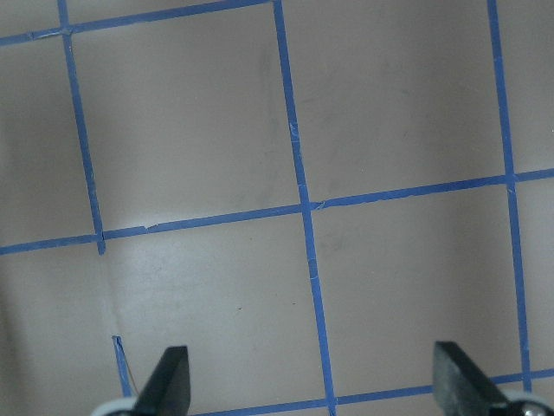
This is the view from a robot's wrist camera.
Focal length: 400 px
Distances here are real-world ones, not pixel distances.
Q1. Measure the spot at pixel [35, 210] to the spot at pixel [49, 393], straight line. Reply in plain English.
A1. I get 22.9 cm.

Q2. Measure the spot at pixel [327, 48] to the spot at pixel [76, 292], straight line. Reply in plain English.
A2. I get 41.1 cm.

Q3. Measure the spot at pixel [345, 311] to the spot at pixel [35, 181], straight line. Reply in plain English.
A3. I get 39.9 cm.

Q4. The spot at pixel [35, 181] — depth? Reply in plain English.
A4. Somewhere near 47.4 cm.

Q5. Along the viewing direction, how far away is the spot at pixel [49, 393]? Reply in plain English.
A5. Close to 49.6 cm.

